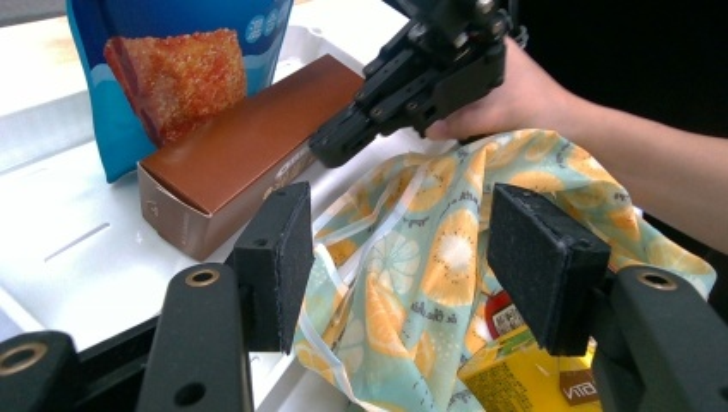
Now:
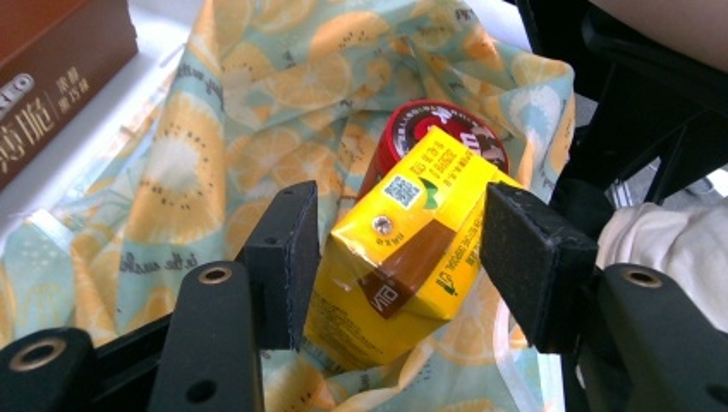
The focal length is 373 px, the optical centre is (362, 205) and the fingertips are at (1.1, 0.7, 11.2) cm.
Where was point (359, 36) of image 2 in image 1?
[542, 189]
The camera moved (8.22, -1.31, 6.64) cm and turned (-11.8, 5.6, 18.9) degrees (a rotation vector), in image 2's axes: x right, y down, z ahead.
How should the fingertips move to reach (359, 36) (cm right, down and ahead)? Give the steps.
Match in image 1: (542, 189)
Lens distortion: small
With the camera's turn undone = (542, 189) rotated by (11.8, -5.6, -18.9) degrees = (479, 61)
Parallax in x = 479 - 359 = 120 px
Pixels from centre = 479 - 362 = 117 px
Depth = (focal length · move right - pixels from centre · move ahead) / parallax = (373 · 8.22 - 117 · 6.64) / 120 = (3066.06 - 776.88) / 120 = 2289.18 / 120 = 19.1 cm
Right of the camera = (x - centre x) · depth / focal length = (359 - 362) · 19.1 / 373 = -0.2 cm
Down from the camera = (y - centre y) · depth / focal length = (36 - 205) · 19.1 / 373 = -8.7 cm
From the fingertips = (right, down, depth) - fingertips = (-0.2, -8.7, 19.1) - (1.1, 0.7, 11.2) = (-1.3, -9.4, 7.9) cm
If I closed now, would that point be between the fingertips? no
